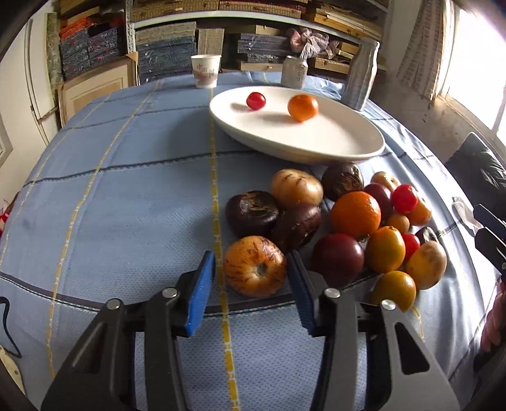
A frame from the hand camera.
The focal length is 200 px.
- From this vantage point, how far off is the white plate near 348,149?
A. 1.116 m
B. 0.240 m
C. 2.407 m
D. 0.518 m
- B. 0.240 m
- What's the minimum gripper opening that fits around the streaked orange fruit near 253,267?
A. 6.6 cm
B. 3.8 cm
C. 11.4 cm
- B. 3.8 cm
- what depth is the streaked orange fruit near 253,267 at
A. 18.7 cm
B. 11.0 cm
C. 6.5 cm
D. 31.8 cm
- B. 11.0 cm
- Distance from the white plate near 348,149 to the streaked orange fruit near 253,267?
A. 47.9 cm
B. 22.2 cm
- B. 22.2 cm
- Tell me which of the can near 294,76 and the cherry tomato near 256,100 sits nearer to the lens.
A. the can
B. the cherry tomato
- B. the cherry tomato
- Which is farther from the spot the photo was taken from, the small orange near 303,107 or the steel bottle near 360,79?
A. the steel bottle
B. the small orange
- A. the steel bottle
